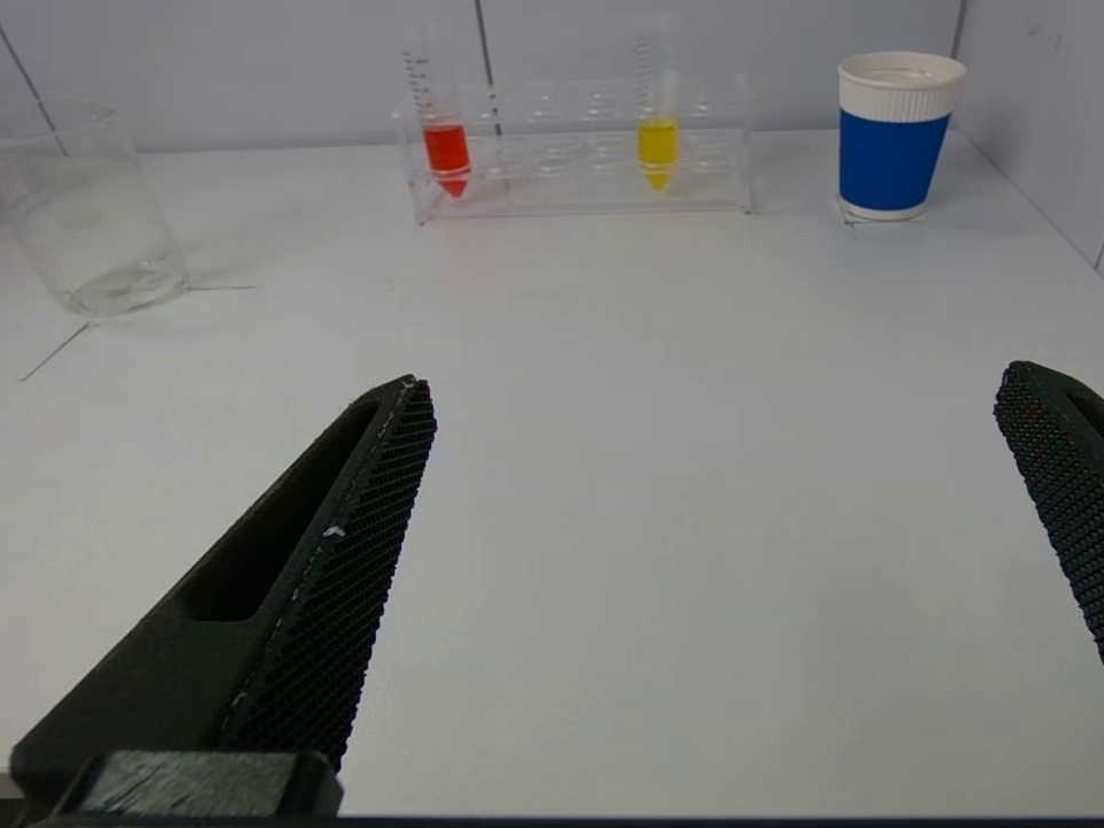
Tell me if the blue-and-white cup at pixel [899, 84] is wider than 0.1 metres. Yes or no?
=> No.
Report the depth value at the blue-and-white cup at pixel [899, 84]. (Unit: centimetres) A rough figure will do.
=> About 44 centimetres.
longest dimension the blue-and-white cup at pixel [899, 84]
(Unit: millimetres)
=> About 108 millimetres.
